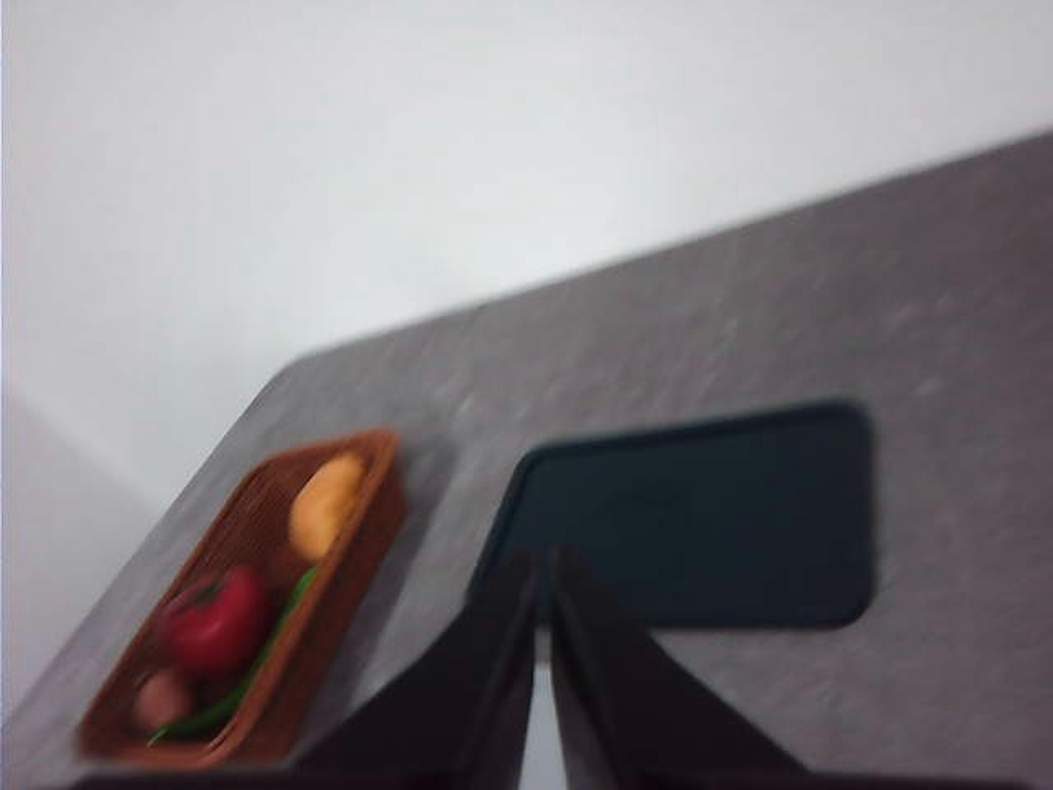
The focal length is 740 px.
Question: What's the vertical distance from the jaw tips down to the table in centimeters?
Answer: The drop is 26.9 cm.

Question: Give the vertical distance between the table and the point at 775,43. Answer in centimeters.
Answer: Its height is 14.4 cm.

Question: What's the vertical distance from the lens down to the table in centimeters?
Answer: The camera is at 35.5 cm.

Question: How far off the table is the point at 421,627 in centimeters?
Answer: It's 0.0 cm up.

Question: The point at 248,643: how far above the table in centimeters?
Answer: It's 3.5 cm up.

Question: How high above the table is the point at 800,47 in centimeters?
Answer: Its height is 13.4 cm.

